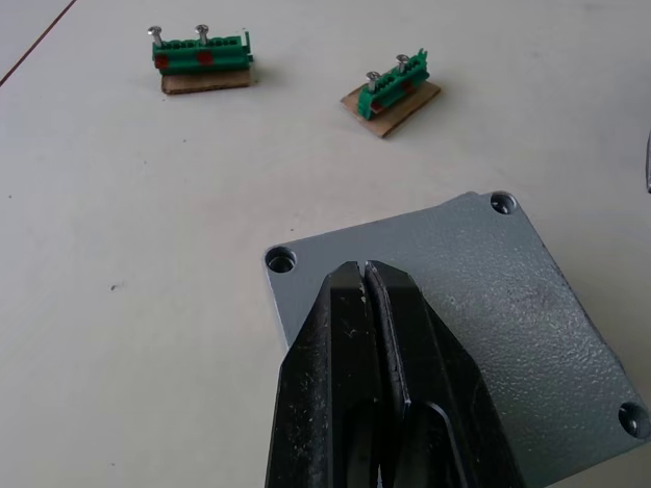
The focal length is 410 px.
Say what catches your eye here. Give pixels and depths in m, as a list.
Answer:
- lid (459, 305): 0.106 m

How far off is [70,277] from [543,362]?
0.16 meters

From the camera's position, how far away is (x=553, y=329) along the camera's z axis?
10.4 centimetres

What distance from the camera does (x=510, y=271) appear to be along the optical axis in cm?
11.1

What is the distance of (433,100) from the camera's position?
0.22 meters

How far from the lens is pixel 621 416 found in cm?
9.8

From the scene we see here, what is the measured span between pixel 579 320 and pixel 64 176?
202 millimetres

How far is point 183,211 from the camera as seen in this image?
176 millimetres

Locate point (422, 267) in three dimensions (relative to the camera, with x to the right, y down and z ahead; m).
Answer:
(0.026, 0.006, 0.110)

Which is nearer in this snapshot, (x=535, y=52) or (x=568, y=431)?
(x=568, y=431)

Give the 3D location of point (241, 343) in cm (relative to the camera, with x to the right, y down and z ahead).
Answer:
(-3.1, 3.7, 15.2)

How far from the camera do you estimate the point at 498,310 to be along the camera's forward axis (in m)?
0.11

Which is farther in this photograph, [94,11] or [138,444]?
[94,11]

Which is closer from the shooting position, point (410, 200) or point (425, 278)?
point (425, 278)

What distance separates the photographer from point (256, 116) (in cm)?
20.6

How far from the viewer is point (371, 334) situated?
0.07 metres

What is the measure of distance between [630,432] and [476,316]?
0.144 feet
